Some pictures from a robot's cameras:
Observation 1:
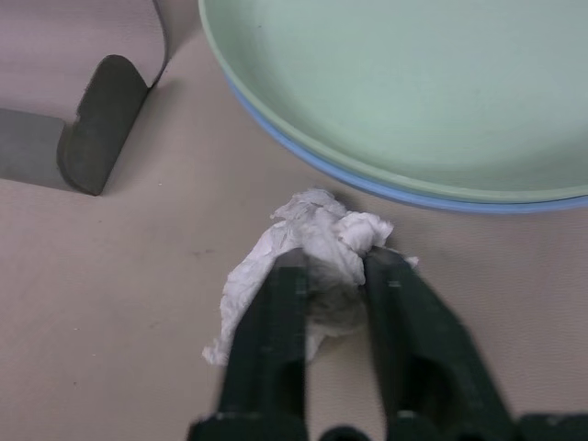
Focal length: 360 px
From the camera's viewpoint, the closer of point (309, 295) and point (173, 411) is point (309, 295).
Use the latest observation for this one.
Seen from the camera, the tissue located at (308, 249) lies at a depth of 96 mm.
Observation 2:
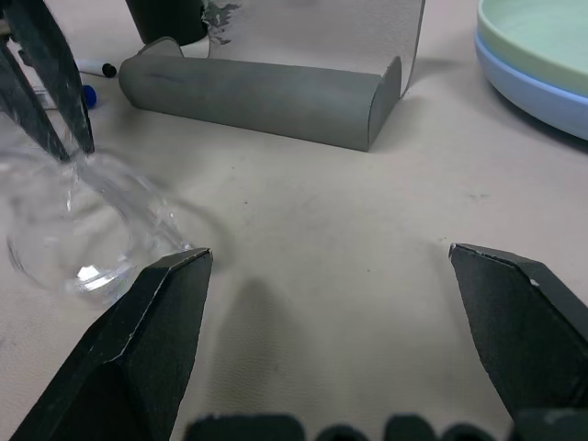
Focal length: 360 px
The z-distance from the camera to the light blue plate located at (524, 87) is 152 mm.
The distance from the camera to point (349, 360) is 100 mm.
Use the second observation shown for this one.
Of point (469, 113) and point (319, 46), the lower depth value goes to point (469, 113).
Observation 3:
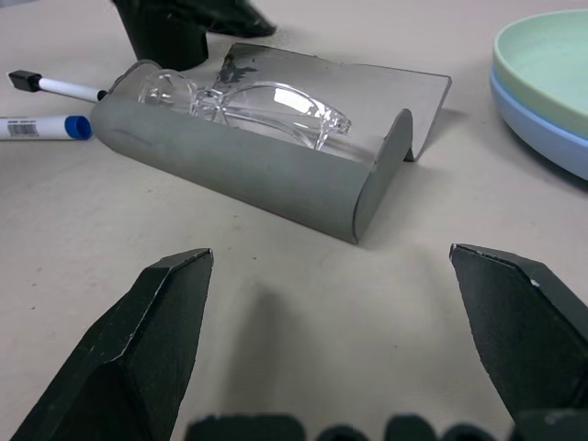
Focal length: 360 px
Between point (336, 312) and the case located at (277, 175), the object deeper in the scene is the case located at (277, 175).
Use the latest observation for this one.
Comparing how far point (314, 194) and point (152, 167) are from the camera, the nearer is point (314, 194).
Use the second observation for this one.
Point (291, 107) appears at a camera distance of 164 mm.
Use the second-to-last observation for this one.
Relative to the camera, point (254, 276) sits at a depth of 122 mm.
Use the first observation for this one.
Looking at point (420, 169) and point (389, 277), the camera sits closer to point (389, 277).
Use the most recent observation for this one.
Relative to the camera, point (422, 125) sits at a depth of 183 mm.
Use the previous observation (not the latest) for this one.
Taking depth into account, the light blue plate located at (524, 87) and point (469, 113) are 29 mm apart.
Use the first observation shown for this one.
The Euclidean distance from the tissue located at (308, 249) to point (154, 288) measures 63 mm.
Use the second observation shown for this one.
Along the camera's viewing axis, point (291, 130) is 172 mm out.
